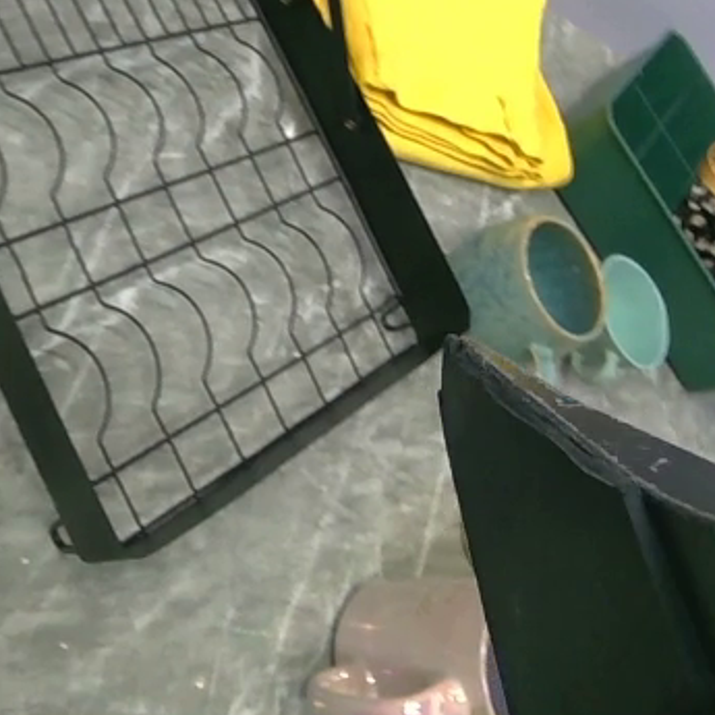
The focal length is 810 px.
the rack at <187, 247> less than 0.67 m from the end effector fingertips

Yes

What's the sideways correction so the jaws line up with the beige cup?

Right 0.089 m

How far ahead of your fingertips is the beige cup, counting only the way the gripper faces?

0.011 m

